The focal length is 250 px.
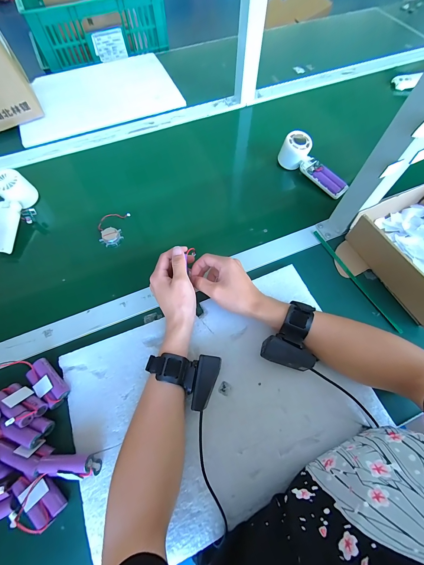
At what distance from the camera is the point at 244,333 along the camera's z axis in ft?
1.29

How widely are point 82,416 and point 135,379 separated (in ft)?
0.27

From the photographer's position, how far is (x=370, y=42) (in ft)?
2.95

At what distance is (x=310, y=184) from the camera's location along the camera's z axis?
546 mm

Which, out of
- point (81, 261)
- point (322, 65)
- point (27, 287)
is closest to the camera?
point (27, 287)

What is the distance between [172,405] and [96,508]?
15.6 cm

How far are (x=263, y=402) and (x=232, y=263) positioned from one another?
201 millimetres

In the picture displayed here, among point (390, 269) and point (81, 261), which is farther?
point (81, 261)

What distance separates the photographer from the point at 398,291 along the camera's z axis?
0.41 meters

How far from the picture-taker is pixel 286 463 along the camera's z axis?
310 mm

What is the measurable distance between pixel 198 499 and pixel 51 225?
587 mm

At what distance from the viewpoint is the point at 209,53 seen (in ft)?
2.37

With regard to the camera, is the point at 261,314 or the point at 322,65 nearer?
the point at 261,314

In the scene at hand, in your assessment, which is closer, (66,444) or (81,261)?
(66,444)

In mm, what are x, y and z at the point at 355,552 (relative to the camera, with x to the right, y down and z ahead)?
(106, 200, 184)

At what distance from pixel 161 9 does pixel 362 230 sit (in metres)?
1.07

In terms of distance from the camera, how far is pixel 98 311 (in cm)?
41.7

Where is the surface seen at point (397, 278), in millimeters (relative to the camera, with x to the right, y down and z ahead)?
(298, -7, 400)

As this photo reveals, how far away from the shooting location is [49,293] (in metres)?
0.79

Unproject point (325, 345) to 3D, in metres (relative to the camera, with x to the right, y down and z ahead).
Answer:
(0.158, 0.088, 0.349)

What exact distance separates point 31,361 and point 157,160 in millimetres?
728

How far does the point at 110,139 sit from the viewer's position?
59.7 cm

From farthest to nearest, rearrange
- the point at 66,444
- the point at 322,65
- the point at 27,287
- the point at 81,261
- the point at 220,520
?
the point at 322,65 → the point at 81,261 → the point at 27,287 → the point at 66,444 → the point at 220,520
